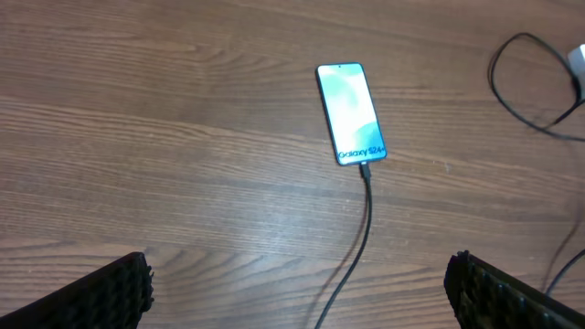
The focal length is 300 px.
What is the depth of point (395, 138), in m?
0.44
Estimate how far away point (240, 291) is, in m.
0.35
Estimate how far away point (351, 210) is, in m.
0.40
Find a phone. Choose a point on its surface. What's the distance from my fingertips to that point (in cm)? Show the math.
Where the fingertips would meet: at (290, 270), depth: about 9.5 cm
Phone: at (354, 126), depth: about 42.6 cm
Forward = object depth - fingertip depth = 42.6 - 9.5 = 33.1 cm
Right of the fingertips: about 8.8 cm
Down from the fingertips: about -8.9 cm
Straight-line distance = sqrt(forward^2 + right^2 + down^2) = sqrt(33.1^2 + 8.8^2 + (-8.9)^2) = 35.4 cm
